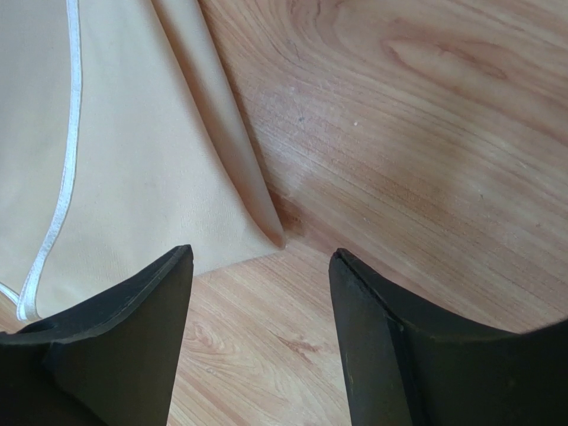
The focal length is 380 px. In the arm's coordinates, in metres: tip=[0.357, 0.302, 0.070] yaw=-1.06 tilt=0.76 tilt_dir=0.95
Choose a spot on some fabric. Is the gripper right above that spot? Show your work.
Fabric: pixel (82, 167)
Spot straight below the gripper: (297, 225)
Offset right in the image ≈ -0.142 m
Offset up in the image ≈ 0.026 m
Image right, in the arm's axes = (cos(yaw), sin(yaw)) = (cos(-1.06), sin(-1.06)) = (0.489, -0.872)
Image up, in the arm's axes = (-sin(yaw), cos(yaw)) = (0.872, 0.489)
Move = offset right · image right + offset up · image up = -0.142 · (0.489, -0.872) + 0.026 · (0.872, 0.489) = (-0.047, 0.137) m
Target = tip + move = (0.357, 0.302) + (-0.047, 0.137) = (0.310, 0.439) m
Length of the move = √((-0.047)² + 0.137²) = 0.145 m
Lined up (within 0.02 m)? 0.145 ≥ 0.02, so no
